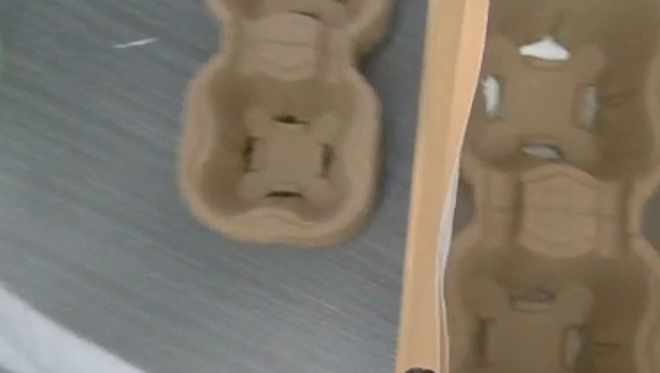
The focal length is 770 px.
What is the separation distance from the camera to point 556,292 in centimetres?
32.6

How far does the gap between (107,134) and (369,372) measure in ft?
0.726

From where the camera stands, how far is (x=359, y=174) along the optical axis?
1.410 feet

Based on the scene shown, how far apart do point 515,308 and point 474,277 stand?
24mm

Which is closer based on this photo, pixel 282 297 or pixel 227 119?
pixel 227 119

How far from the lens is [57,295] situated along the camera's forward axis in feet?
1.637

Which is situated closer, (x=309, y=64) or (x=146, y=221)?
(x=309, y=64)

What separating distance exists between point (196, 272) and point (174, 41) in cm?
14.7

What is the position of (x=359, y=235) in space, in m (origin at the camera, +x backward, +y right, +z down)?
(-0.495, 0.020, 0.032)

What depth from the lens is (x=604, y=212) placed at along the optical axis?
12.56 inches

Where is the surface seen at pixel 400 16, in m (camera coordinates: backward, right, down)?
(-0.518, 0.048, -0.109)

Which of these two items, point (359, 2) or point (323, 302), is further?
point (323, 302)

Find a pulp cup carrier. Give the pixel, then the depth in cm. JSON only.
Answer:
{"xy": [563, 244], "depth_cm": 32.0}

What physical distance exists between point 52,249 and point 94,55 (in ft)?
0.406

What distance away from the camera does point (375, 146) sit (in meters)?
0.430

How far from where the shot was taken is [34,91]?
52.2 cm

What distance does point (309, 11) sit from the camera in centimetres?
47.7

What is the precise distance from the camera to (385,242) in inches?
19.40
